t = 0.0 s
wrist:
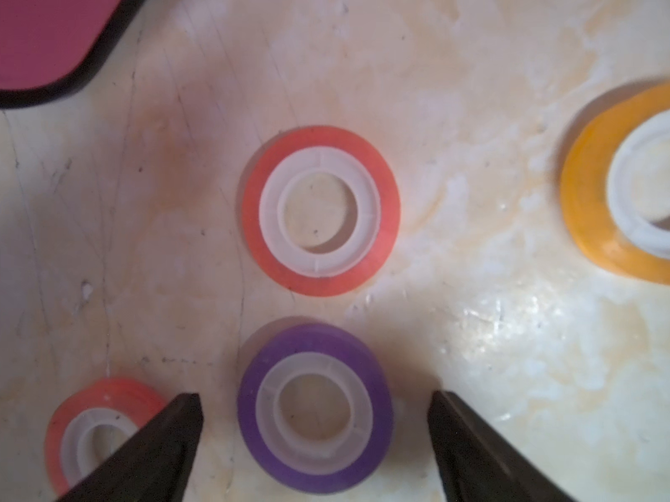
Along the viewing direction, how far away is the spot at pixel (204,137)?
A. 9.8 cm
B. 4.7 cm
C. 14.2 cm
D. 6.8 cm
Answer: A
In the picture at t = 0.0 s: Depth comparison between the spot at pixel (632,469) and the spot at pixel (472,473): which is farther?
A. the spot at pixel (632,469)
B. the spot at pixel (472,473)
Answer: A
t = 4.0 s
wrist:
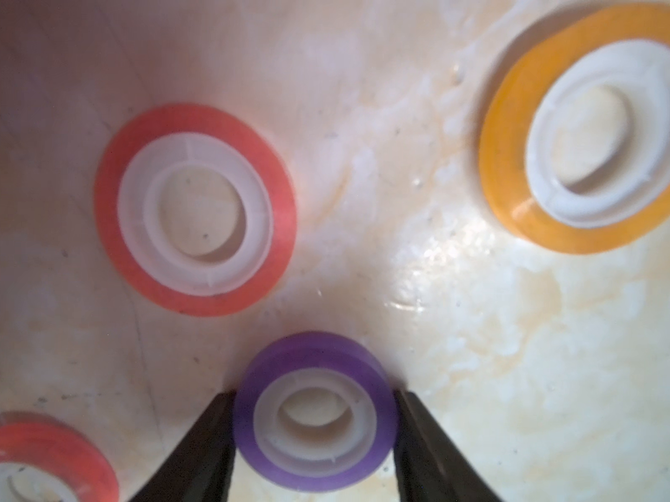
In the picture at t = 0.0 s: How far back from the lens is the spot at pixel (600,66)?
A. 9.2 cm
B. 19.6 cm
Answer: A
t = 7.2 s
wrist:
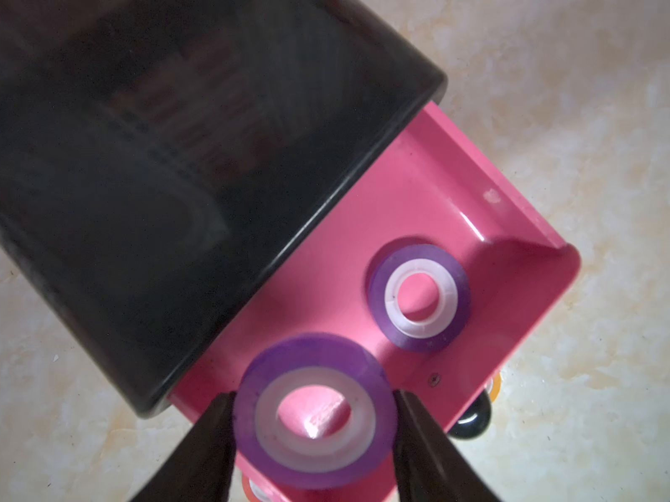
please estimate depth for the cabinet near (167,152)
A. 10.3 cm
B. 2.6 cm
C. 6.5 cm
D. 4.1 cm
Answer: A
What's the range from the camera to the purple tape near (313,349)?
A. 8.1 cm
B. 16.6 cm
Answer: A
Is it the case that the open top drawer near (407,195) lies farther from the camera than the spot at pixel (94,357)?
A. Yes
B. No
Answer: A
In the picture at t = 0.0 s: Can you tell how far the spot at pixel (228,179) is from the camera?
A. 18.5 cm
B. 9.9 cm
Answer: B
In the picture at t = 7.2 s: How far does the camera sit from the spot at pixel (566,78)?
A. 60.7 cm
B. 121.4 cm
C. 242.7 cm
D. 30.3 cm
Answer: D
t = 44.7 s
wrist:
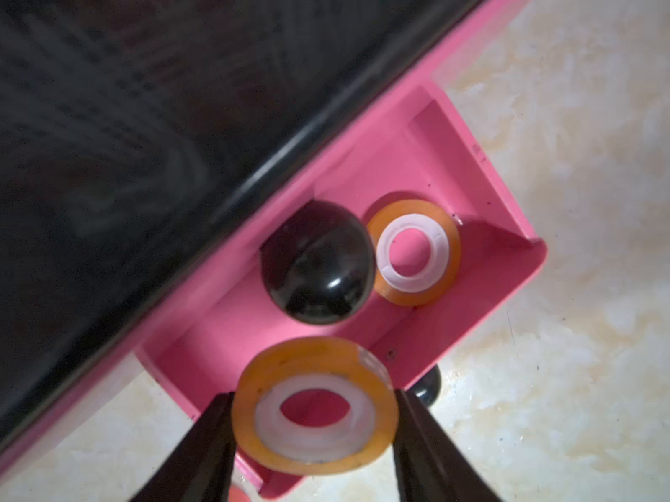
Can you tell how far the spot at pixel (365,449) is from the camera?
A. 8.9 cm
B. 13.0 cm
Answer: A
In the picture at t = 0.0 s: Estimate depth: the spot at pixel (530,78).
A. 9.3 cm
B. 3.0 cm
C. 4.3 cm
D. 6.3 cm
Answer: A
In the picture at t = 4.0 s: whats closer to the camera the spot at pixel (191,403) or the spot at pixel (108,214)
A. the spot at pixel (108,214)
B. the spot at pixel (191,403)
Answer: A
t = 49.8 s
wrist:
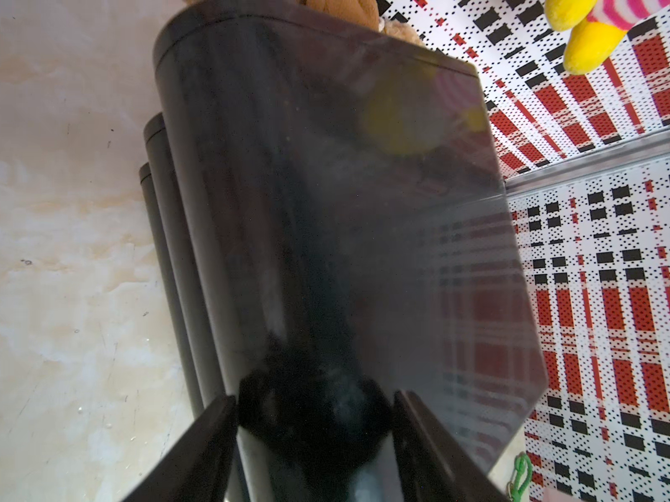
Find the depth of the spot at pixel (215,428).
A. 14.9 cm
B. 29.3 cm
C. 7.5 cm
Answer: C
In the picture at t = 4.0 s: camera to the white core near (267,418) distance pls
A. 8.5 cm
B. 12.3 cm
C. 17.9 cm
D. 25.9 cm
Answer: A
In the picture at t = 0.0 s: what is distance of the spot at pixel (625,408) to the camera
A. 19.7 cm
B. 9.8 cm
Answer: B
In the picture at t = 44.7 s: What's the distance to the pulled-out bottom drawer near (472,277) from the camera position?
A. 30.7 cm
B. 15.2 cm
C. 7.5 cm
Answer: B
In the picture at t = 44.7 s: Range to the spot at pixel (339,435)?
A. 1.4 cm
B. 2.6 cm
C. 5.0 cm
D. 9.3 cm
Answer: D
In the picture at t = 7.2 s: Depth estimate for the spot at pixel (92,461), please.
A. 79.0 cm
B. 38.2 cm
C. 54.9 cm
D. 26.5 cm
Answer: D
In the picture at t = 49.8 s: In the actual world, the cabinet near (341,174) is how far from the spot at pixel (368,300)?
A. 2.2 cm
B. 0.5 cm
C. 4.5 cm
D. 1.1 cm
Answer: C
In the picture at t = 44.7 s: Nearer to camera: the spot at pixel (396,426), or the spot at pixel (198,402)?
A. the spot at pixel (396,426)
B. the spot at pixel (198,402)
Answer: A
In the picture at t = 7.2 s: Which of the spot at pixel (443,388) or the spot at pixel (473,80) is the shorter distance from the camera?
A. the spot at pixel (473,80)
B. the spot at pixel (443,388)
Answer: B
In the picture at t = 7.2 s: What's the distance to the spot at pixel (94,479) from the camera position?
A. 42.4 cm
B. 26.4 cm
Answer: B
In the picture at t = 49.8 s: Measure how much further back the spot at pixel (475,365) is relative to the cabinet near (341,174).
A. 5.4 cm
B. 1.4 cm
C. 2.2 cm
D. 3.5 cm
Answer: D
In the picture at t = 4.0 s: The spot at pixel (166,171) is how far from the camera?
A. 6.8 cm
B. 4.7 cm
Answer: A
